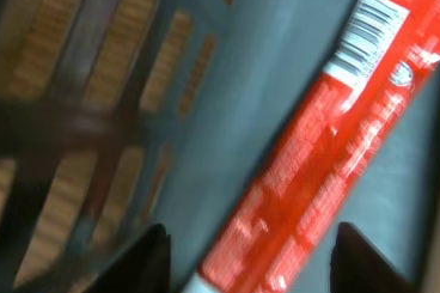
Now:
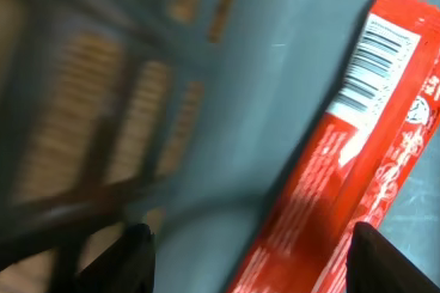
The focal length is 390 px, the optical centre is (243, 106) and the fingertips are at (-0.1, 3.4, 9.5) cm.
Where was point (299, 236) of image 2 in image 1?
[293, 180]
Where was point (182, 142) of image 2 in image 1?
[192, 98]
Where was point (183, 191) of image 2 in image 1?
[191, 139]
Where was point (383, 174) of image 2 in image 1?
[369, 128]
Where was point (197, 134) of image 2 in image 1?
[205, 91]
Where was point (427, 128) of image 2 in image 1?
[410, 91]
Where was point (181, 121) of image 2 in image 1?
[193, 77]
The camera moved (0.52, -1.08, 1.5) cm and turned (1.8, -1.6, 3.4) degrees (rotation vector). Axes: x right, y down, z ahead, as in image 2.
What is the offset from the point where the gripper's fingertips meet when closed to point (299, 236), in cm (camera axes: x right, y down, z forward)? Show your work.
In image 1: (293, 180)
Lens distortion: small
Corrected for the turn = (293, 180) rotated by (-1.8, 1.6, -3.4) degrees = (309, 190)
Parallax in y = 190 - 236 = -46 px
Pixels from centre = 190 - 106 = 84 px
Depth = (focal length · move down - pixels from centre · move ahead) / parallax = (390 · (-1.08) - 84 · 1.5) / (-46) = (-421.2 - 126) / (-46) = -547.2 / (-46) = 11.9 cm
Right of the camera = (x - centre x) · depth / focal length = (299 - 243) · 11.9 / 390 = 1.7 cm
Down from the camera = (y - centre y) · depth / focal length = (236 - 106) · 11.9 / 390 = 4.0 cm
From the fingertips = (right, down, depth) - fingertips = (1.7, 4.0, 11.9) - (-0.1, 3.4, 9.5) = (1.8, 0.6, 2.4) cm
Is that point where the fingertips would close? no
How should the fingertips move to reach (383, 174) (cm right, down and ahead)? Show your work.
In image 1: (369, 128)
Lens distortion: small
Corrected for the turn = (369, 128) rotated by (-1.8, 1.6, -3.4) degrees = (383, 133)
Parallax in y = 133 - 174 = -41 px
Pixels from centre = 133 - 106 = 27 px
Depth = (focal length · move down - pixels from centre · move ahead) / parallax = (390 · (-1.08) - 27 · 1.5) / (-41) = (-421.2 - 40.5) / (-41) = -461.7 / (-41) = 11.3 cm
Right of the camera = (x - centre x) · depth / focal length = (383 - 243) · 11.3 / 390 = 4.1 cm
Down from the camera = (y - centre y) · depth / focal length = (174 - 106) · 11.3 / 390 = 2.0 cm
From the fingertips = (right, down, depth) - fingertips = (4.1, 2.0, 11.3) - (-0.1, 3.4, 9.5) = (4.2, -1.4, 1.8) cm
Is that point where the fingertips would close? no
